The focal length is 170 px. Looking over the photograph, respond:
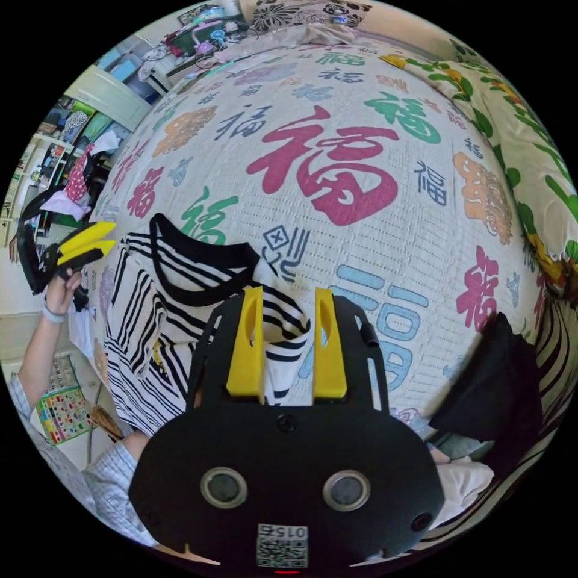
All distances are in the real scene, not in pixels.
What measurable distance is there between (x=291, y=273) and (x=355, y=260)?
2.75 inches

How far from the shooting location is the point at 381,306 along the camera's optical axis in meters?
0.166

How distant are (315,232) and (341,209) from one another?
0.131 feet

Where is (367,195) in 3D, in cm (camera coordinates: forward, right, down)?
(16.3, 8.8, -11.3)

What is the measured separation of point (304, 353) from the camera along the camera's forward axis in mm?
181

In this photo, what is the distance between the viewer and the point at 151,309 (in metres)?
0.226

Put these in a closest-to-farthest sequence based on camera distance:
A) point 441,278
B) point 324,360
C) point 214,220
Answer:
point 324,360 < point 441,278 < point 214,220

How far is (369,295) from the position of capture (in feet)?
0.551

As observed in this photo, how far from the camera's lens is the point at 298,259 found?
0.593 feet

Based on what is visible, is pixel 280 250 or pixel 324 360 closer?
pixel 324 360

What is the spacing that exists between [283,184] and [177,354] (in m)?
0.275

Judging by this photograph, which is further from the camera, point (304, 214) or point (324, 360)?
point (304, 214)

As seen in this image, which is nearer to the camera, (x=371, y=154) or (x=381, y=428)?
(x=381, y=428)

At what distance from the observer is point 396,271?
16.1cm

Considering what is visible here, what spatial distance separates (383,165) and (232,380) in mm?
261

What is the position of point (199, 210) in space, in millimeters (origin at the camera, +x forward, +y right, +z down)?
(204, -129, -120)

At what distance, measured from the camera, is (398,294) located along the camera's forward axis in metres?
0.162

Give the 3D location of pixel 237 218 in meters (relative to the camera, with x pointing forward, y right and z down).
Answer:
(0.193, -0.066, -0.094)

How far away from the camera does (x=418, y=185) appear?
0.496 feet

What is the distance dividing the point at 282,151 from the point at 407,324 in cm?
26.7

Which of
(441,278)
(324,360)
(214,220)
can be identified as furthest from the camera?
(214,220)

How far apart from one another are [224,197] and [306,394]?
0.273 m

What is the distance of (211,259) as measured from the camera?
0.199 metres
